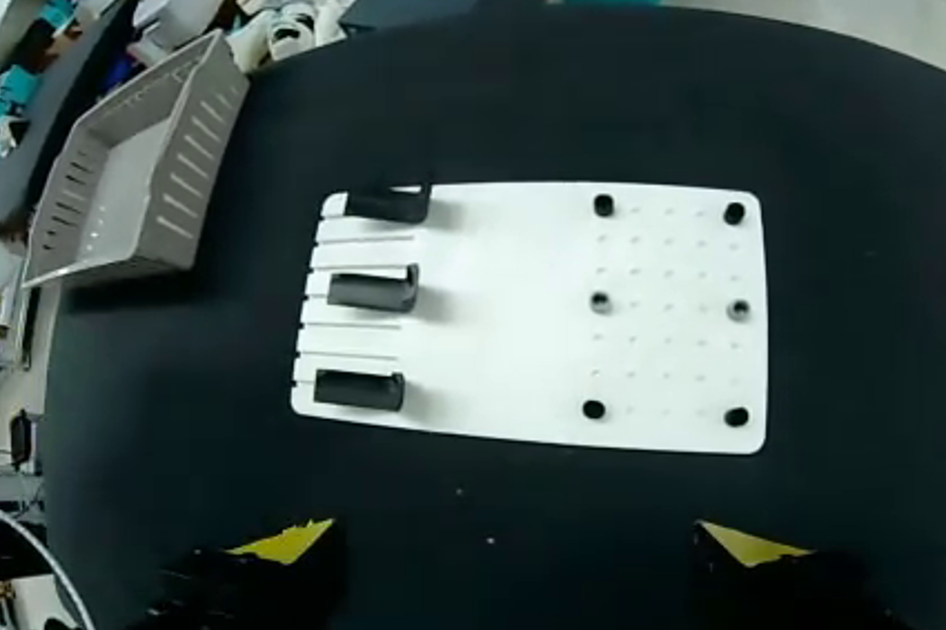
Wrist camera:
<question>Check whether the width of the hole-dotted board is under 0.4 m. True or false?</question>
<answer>true</answer>
